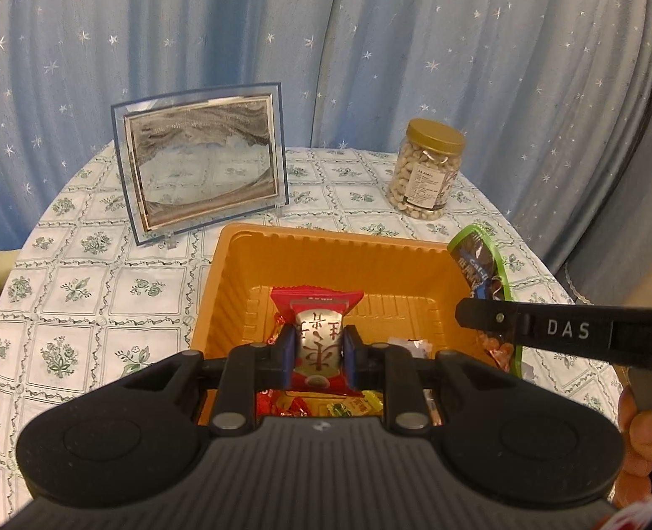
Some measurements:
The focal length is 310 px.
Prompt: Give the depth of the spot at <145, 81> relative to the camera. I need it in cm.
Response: 45.3 centimetres

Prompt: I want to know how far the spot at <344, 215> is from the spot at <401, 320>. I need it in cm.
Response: 19.0 centimetres

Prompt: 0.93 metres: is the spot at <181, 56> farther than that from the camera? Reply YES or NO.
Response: NO

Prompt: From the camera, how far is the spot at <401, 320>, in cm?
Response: 33.2 centimetres

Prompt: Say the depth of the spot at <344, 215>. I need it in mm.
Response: 456 millimetres

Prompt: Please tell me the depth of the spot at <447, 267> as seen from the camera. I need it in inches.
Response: 13.1 inches

